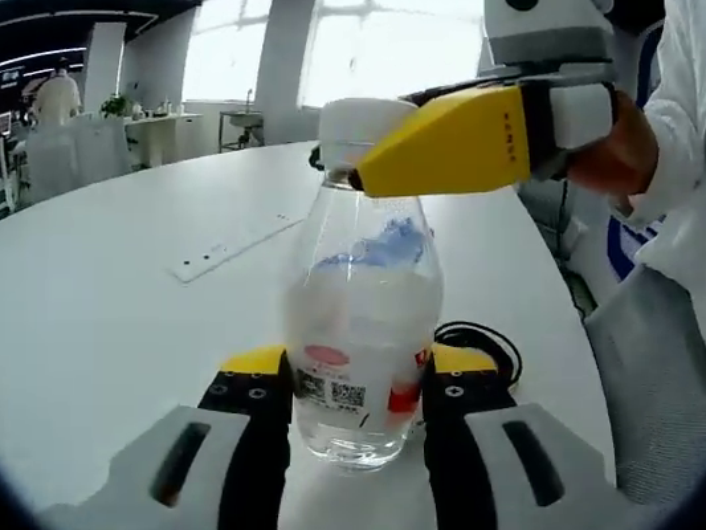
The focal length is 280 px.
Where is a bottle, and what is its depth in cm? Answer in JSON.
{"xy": [363, 294], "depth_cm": 7.5}
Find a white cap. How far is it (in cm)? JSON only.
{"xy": [354, 122], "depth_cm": 7.3}
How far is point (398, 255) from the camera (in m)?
0.076
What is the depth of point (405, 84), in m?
2.323
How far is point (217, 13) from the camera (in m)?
2.844
